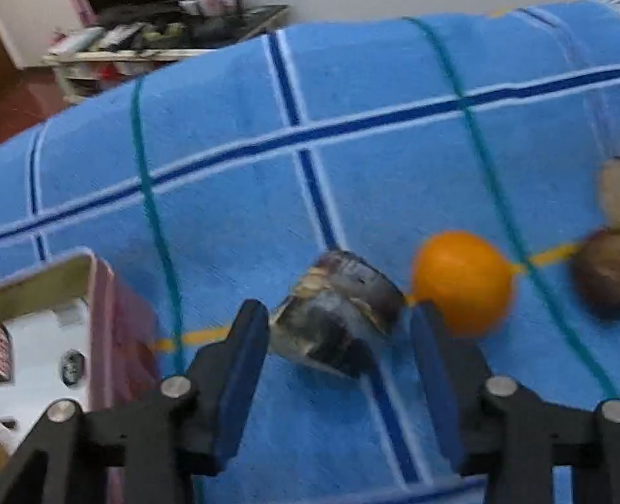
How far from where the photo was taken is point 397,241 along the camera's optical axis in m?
0.169

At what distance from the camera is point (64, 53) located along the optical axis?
5.162 ft

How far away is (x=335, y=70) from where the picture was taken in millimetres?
169

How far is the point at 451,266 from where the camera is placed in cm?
12.9

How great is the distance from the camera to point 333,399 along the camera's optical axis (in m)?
0.141

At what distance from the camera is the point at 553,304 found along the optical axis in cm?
14.0

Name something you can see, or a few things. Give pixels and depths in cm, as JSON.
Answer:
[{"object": "dark sugarcane-like chunk", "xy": [340, 316], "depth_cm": 12.3}, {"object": "dark round fruit", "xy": [610, 272], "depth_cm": 11.9}, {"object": "orange", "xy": [464, 282], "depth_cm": 12.6}, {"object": "blue checked cloth", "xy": [410, 414], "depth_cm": 13.1}]

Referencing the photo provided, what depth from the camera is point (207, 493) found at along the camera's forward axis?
0.423ft

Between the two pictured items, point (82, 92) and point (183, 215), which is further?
point (82, 92)

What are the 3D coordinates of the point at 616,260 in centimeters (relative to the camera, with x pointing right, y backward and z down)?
(11.6, -11.9, 0.6)

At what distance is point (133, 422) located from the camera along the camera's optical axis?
6.8 centimetres

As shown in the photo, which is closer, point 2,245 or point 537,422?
point 537,422

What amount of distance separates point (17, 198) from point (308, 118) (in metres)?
0.176

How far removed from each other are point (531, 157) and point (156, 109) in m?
0.184

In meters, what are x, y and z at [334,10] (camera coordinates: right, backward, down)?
(0.073, -1.171, -0.816)

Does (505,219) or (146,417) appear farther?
(505,219)

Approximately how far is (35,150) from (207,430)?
207 millimetres

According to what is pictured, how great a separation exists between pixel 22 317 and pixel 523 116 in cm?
28.0
